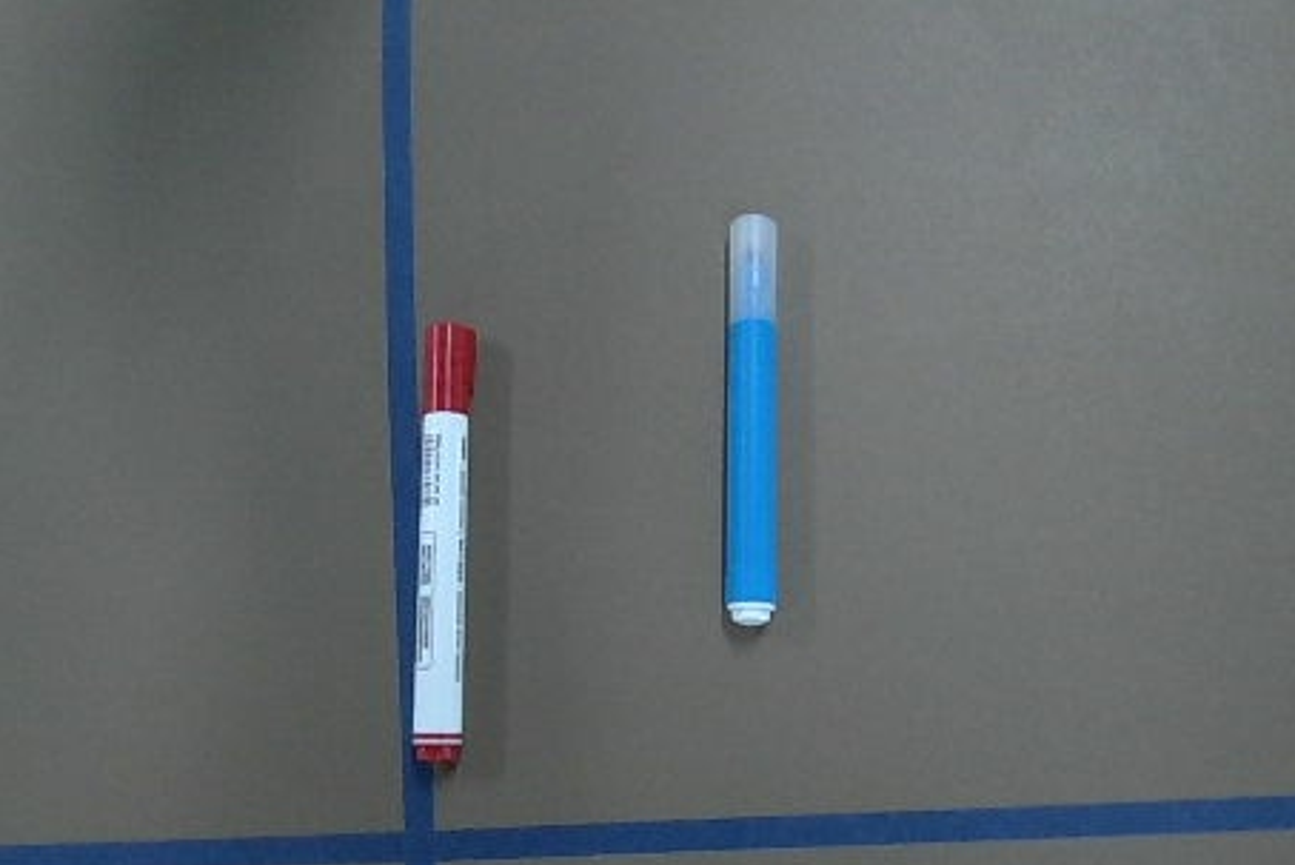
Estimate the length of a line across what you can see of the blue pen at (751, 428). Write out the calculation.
True size: about 13.4 cm
Edge pixels: (751, 215), (751, 626)
Apparent size = 626 - 215 = 411 px
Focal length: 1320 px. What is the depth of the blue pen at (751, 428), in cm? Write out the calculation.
Depth = focal length * true size / apparent size = 1320 * 13.4 / 411 = 43.0 cm
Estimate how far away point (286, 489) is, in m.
0.447
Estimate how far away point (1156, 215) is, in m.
0.422
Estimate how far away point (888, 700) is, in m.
0.410
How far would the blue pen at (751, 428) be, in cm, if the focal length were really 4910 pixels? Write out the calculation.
Depth = focal length * true size / apparent size = 4910 * 13.4 / 411 = 160.1 cm
